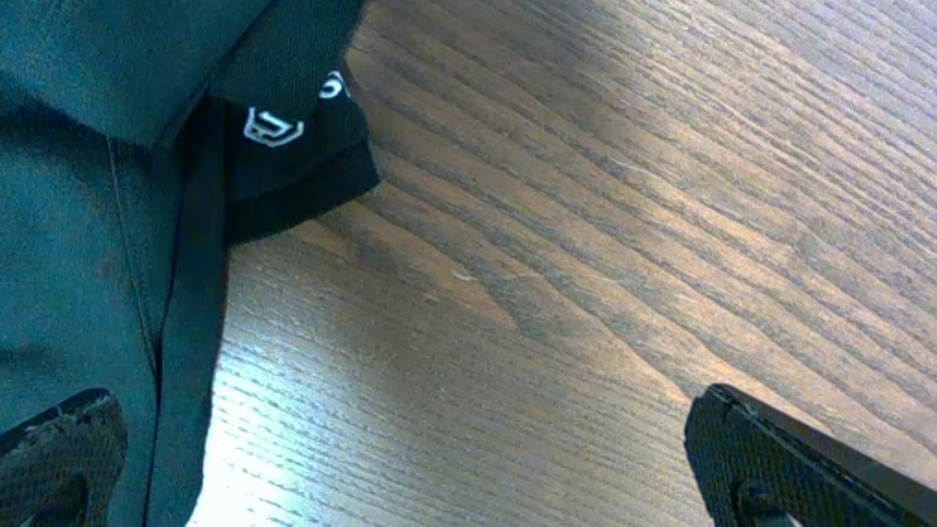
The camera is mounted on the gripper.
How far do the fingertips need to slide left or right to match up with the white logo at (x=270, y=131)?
4.0 cm left
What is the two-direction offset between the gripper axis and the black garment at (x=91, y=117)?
8.0 cm left, then 2.7 cm up
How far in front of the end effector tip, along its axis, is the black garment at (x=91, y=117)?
approximately 7.4 cm
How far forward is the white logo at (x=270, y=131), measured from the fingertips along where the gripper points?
approximately 9.9 cm
